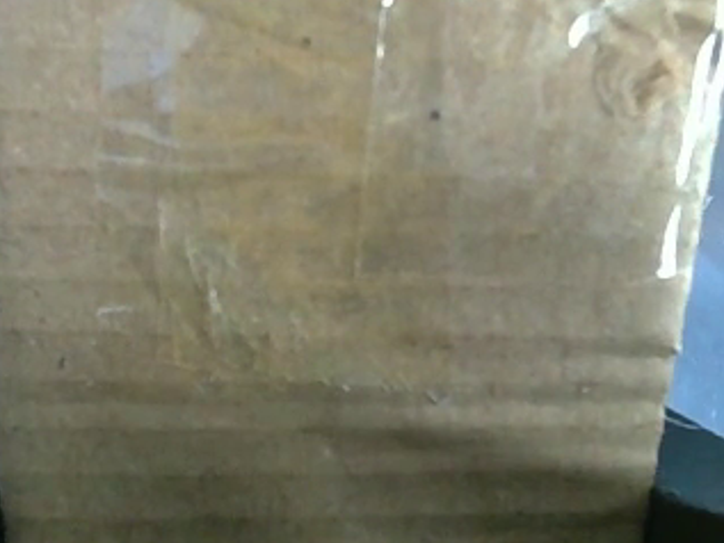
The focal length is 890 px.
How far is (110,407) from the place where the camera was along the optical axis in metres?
0.08

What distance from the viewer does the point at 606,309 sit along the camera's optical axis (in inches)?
3.01

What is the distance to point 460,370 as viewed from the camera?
0.255 ft

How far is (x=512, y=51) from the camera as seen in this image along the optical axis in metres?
0.07

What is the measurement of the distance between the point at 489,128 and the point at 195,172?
0.078 ft

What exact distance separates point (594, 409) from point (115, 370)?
0.136 ft

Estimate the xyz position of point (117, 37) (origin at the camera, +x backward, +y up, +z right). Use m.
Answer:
(-0.067, 0.018, -0.019)

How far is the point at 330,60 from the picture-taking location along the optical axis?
0.07 metres

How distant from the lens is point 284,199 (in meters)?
0.07

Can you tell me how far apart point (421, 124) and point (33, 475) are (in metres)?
0.04

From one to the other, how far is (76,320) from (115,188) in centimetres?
1.2

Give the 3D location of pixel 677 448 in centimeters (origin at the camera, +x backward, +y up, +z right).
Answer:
(-8.8, -1.7, 3.1)

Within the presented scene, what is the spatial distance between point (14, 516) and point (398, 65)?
2.02 inches

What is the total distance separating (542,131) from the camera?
71 mm

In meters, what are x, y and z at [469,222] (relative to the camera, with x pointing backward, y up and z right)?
(-0.073, 0.004, 0.009)

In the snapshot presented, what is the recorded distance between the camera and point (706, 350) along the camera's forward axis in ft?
2.00

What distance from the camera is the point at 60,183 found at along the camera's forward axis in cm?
7.1
